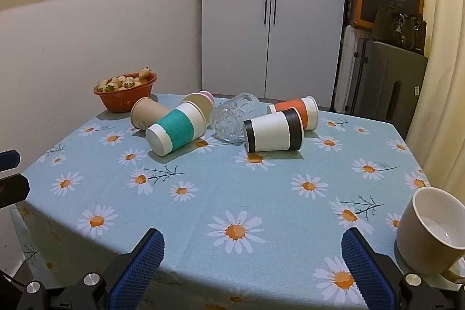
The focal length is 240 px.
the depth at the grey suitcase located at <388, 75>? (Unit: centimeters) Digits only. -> 98.2
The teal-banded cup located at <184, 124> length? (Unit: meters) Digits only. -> 0.109
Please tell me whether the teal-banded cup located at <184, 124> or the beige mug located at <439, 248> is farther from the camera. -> teal-banded cup
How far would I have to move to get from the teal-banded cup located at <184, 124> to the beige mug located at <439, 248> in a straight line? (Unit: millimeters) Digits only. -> 399
